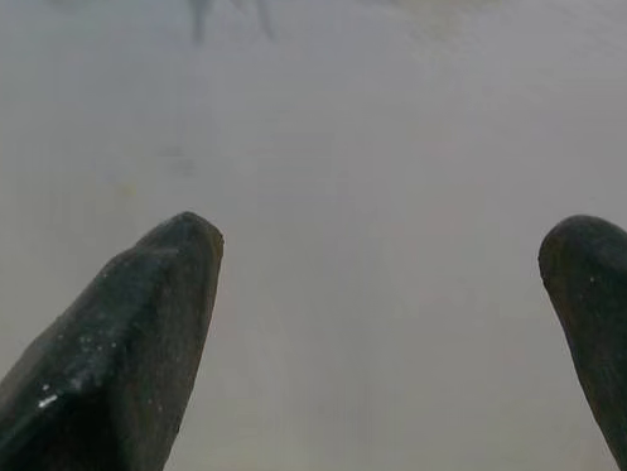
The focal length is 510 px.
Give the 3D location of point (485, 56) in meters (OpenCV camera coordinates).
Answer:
(0.125, -0.131, 0.359)

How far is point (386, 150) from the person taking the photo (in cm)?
41.6

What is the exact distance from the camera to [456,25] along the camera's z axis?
13.77 inches

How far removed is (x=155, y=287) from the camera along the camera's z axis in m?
0.072

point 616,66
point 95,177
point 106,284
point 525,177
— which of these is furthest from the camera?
point 95,177

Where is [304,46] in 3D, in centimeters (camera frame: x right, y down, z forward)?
(-0.7, -14.3, 37.5)

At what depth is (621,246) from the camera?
0.264ft

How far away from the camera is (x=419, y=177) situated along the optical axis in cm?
42.6

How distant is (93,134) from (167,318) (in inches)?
17.04

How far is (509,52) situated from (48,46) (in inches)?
14.19

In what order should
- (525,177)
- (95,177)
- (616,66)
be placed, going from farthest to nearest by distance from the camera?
(95,177), (525,177), (616,66)

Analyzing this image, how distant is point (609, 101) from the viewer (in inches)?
14.31

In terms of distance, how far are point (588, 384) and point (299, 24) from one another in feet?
1.117

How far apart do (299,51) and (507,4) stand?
152 mm

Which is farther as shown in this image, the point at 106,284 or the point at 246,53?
the point at 246,53

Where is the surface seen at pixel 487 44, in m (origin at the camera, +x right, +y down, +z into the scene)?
(0.125, -0.138, 0.354)

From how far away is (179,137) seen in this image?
0.441m

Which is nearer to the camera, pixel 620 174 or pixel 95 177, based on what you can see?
pixel 620 174

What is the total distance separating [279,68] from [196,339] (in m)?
0.335

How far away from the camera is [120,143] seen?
18.00 inches

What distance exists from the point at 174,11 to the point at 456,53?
0.695 ft

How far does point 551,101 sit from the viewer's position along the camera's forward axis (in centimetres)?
37.1

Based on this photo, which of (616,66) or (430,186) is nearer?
(616,66)
